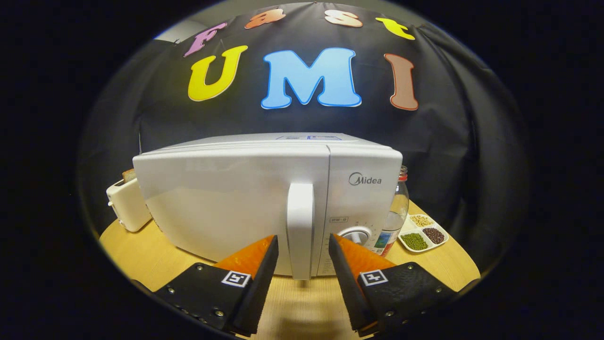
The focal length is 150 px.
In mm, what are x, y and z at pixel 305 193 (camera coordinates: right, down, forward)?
(-1, 16, 120)

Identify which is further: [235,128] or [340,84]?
[235,128]

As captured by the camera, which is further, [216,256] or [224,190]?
[216,256]

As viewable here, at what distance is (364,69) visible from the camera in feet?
1.289

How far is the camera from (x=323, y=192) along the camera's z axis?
0.435ft

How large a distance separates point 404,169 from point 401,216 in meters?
0.076

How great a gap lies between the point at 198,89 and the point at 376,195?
0.765m

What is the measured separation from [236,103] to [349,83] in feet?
1.356

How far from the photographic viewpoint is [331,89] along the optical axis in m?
0.432

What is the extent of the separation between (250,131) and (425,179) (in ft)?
2.345

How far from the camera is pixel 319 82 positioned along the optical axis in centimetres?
42.8

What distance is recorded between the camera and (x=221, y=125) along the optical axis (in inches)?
19.79

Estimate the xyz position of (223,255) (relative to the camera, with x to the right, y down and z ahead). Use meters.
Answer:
(-0.132, 0.145, 0.190)

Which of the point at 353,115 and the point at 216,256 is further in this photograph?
the point at 353,115

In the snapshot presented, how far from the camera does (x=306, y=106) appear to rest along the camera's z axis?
1.528 ft

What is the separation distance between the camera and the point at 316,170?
124 millimetres

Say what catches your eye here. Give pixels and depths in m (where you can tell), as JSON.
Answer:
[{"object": "white microwave", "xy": [236, 198], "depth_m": 0.138}, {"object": "cream toaster", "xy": [126, 203]}, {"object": "round wooden table", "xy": [141, 255]}, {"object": "red cap", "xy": [403, 177], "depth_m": 0.166}, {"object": "round knob", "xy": [356, 234], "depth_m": 0.149}]

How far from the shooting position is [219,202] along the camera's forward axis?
141mm
